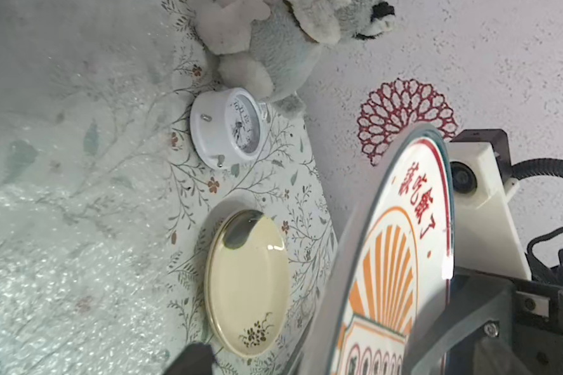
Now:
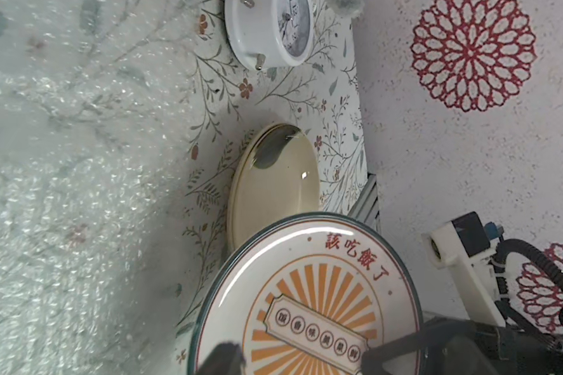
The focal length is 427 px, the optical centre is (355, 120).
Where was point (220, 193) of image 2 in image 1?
[198, 272]
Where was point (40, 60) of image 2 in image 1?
[58, 175]
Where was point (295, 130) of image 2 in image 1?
[258, 214]
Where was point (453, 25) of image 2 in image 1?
[387, 112]
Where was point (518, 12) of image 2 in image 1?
[434, 93]
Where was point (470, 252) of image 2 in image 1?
moved
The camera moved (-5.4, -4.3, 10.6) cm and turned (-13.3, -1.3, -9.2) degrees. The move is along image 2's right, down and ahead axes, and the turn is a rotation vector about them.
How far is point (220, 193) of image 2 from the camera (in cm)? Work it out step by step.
Same point in image 1: (198, 272)
Lens distortion: small, but non-square pixels can throw off triangulation
Estimated depth ~ 37.9 cm
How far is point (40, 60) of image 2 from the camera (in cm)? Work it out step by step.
Same point in image 1: (58, 175)
Lens distortion: small
Corrected for the turn = (58, 175) rotated by (13.3, 1.3, 9.2) degrees = (72, 28)
Parallax in x = 72 - 40 = 32 px
Pixels from centre = 72 - 355 = -283 px
Depth = (focal length * move right - pixels from centre * move ahead) / parallax = (427 * (-5.4) - (-283) * 10.6) / 32 = (-2305.8 - (-2999.8)) / 32 = 694 / 32 = 21.7 cm
